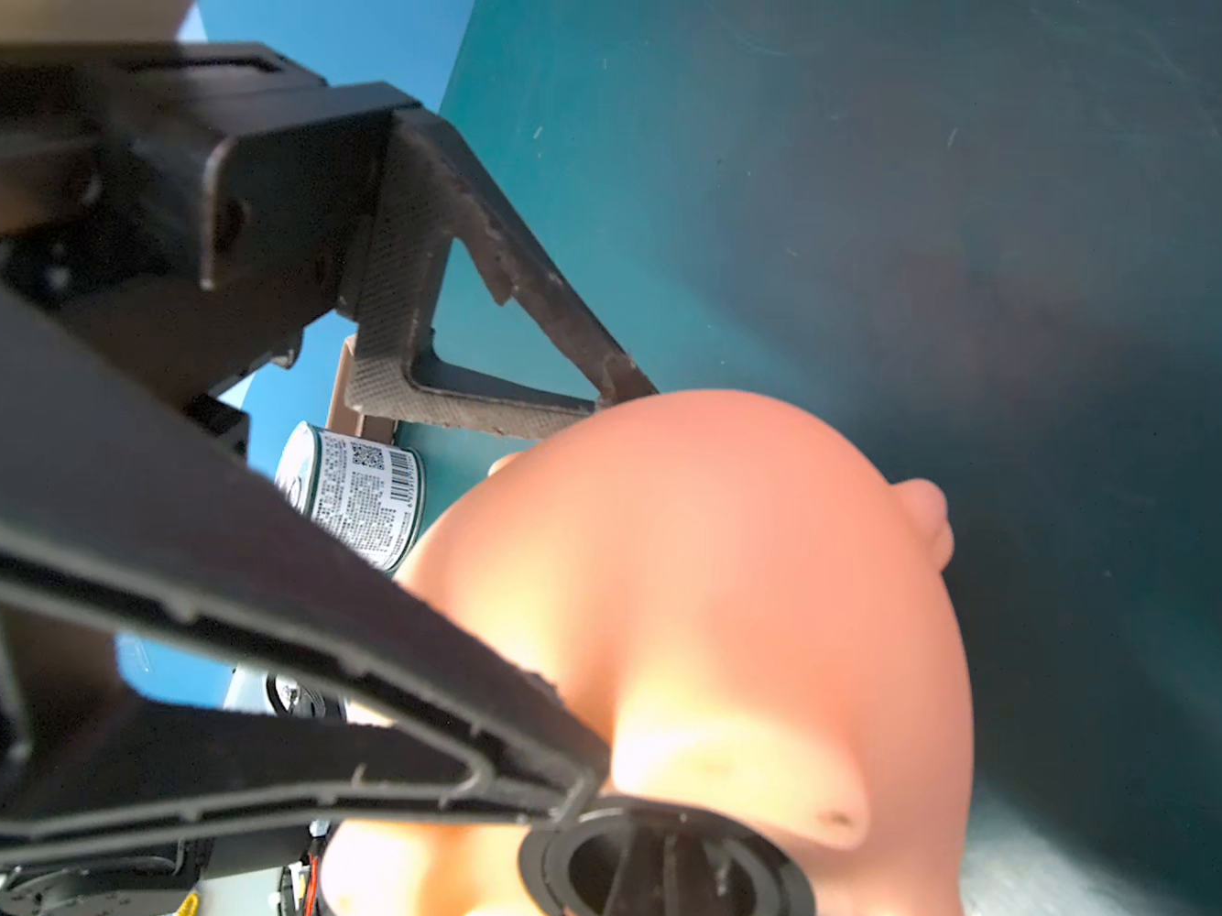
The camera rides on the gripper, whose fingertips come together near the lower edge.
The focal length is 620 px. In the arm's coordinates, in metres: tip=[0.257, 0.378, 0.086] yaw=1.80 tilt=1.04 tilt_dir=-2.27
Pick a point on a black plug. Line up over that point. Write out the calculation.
Black plug: pixel (766, 896)
Going straight down, the gripper lands at: (647, 876)
Gap right in the picture ≈ 0.016 m
Gap up in the picture ≈ -0.001 m
Picture right, in the arm's axes = (cos(yaw), sin(yaw)) = (cos(1.80), sin(1.80)) = (-0.227, 0.974)
Picture up, in the arm's axes = (-sin(yaw), cos(yaw)) = (-0.974, -0.227)
Move = gap right × picture right + gap up × picture up = 0.016 × (-0.227, 0.974) + (-0.001) × (-0.974, -0.227) = (-0.003, 0.016) m
Goal = tip + move = (0.257, 0.378) + (-0.003, 0.016) = (0.254, 0.394) m
Length of the move = √((-0.003)² + 0.016²) = 0.016 m
Lined up before moving (within 0.02 m)? 0.016 < 0.02, so yes
